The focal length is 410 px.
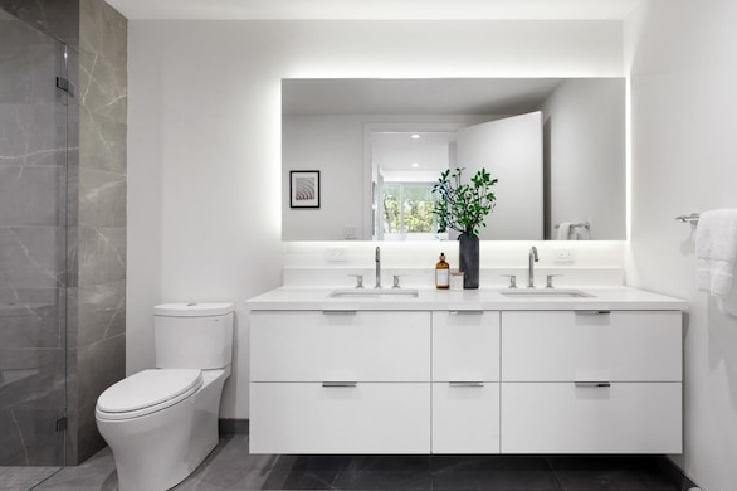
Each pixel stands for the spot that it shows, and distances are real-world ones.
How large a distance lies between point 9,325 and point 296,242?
1.35 meters

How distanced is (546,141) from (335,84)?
4.07ft

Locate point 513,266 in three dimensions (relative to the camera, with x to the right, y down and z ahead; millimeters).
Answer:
(848, 120, 2389)

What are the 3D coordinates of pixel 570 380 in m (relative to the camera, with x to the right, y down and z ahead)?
(0.86, 0.57, 1.75)

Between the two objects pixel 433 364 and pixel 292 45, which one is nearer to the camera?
pixel 433 364

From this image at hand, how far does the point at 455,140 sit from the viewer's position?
234 centimetres

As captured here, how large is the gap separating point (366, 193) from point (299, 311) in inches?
35.2

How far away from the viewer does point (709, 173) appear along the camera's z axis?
5.44ft

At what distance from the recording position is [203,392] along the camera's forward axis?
6.71 ft

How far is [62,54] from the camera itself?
77.4 inches

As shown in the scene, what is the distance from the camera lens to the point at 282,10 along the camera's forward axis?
2.27 m

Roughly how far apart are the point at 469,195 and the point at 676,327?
1.14 meters

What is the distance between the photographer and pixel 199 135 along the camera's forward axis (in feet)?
7.82

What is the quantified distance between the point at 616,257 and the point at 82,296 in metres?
2.90

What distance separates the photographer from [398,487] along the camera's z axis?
188 cm

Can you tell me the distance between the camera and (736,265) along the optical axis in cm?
151

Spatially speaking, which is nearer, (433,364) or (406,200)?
(433,364)

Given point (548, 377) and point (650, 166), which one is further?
point (650, 166)

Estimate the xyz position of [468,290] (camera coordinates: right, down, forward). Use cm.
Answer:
(53, 24, 219)

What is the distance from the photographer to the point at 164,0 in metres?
2.19

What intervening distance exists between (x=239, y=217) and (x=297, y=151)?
51 cm
